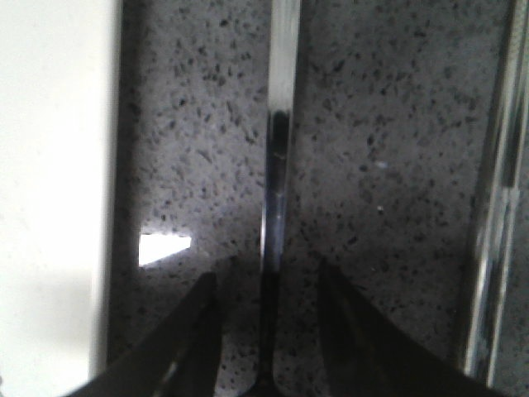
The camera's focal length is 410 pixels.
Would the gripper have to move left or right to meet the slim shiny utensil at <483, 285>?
Right
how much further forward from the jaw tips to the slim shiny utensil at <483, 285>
7 mm
